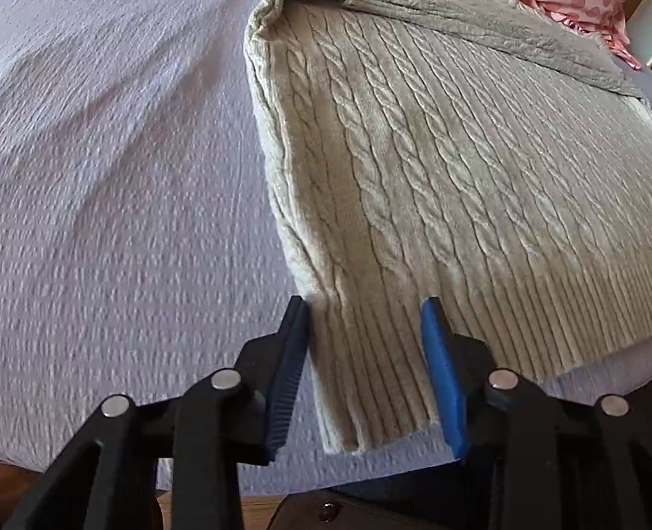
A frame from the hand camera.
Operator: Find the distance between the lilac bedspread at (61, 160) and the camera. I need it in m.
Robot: Looks like 0.133 metres.
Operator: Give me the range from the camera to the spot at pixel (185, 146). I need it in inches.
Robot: 6.0 inches, roughly.
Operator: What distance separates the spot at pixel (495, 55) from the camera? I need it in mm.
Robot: The depth is 265 millimetres.
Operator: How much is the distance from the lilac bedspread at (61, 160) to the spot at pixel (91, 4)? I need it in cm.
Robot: That's roughly 16.4 centimetres.
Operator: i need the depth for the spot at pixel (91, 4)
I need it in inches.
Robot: The spot at pixel (91, 4) sits about 7.5 inches away.
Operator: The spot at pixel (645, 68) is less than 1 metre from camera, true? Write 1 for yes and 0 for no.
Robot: 1
